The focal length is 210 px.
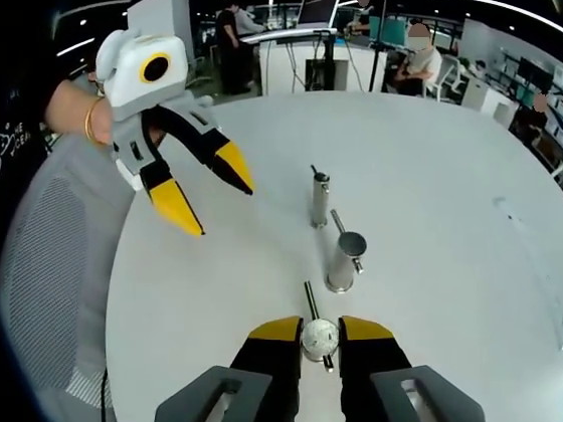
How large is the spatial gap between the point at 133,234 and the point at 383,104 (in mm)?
569

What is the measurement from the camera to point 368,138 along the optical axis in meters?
0.328

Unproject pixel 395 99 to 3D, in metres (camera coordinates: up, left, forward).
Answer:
(0.315, -0.301, 0.471)

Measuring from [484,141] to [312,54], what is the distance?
1.667 metres

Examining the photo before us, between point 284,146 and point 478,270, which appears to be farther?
point 284,146

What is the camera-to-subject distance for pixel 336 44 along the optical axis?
152.8 centimetres

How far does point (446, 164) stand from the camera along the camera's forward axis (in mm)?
279

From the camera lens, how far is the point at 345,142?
0.321 meters

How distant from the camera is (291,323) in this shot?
0.099 meters

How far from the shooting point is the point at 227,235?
0.725 ft

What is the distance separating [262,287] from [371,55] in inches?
83.50

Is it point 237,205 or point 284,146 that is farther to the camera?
point 284,146

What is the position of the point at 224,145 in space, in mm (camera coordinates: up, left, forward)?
(56, 50, 174)

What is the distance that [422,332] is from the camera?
13.3 centimetres

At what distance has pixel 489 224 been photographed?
0.193 metres

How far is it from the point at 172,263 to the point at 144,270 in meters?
0.041

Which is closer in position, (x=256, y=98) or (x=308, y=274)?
(x=308, y=274)
